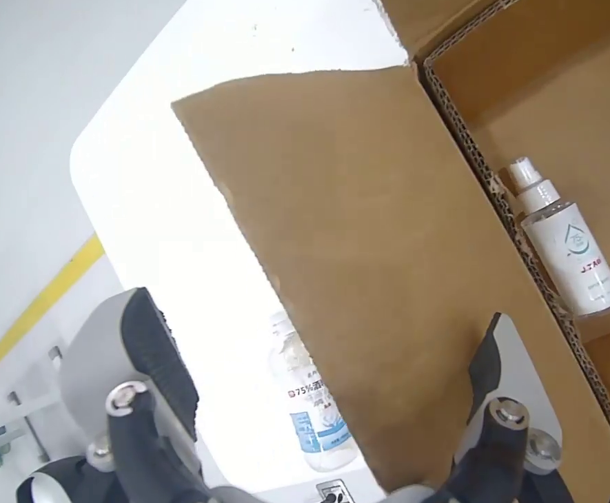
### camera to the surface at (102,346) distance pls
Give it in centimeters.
8.5

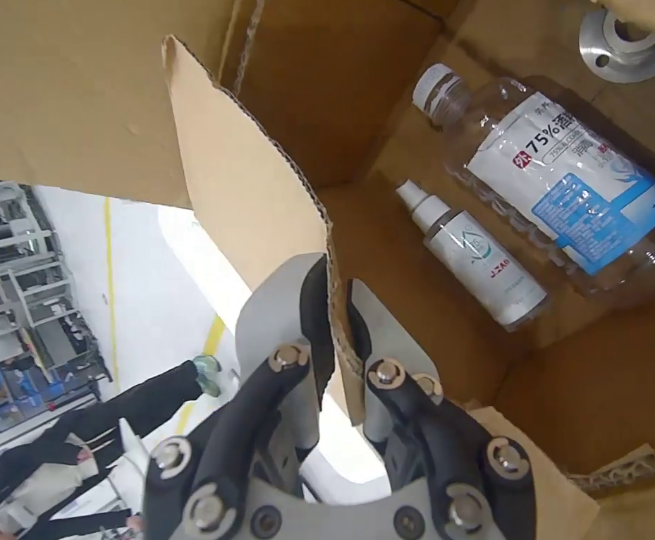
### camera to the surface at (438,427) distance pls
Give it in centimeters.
7.4

